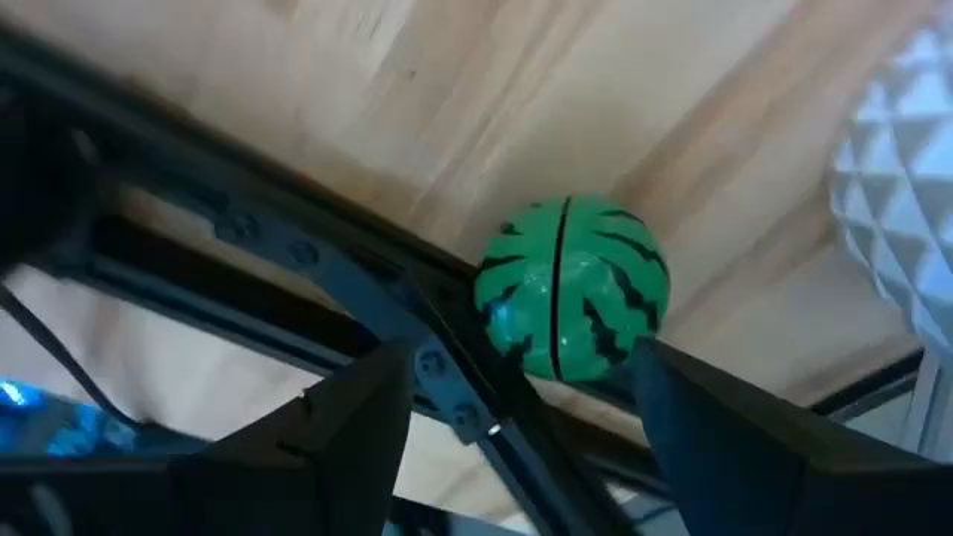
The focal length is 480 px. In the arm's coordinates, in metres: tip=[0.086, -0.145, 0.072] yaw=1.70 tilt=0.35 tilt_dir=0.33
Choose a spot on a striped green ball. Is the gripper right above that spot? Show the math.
Striped green ball: at (574, 291)
Going straight down, the gripper lands at: (504, 242)
Gap right in the picture ~ 0.018 m
Gap up in the picture ~ -0.004 m
Picture right, in the arm's axes = (cos(yaw), sin(yaw)) = (cos(1.70), sin(1.70)) = (-0.129, 0.992)
Picture up, in the arm's axes = (-sin(yaw), cos(yaw)) = (-0.992, -0.129)
Move = gap right * picture right + gap up * picture up = 0.018 * (-0.129, 0.992) + (-0.004) * (-0.992, -0.129) = (0.002, 0.018) m
New position = tip + move = (0.086, -0.145) + (0.002, 0.018) = (0.088, -0.127) m
Length of the move = sqrt(0.002**2 + 0.018**2) = 0.018 m
Lined up (within 0.02 m)? 0.018 < 0.02, so yes
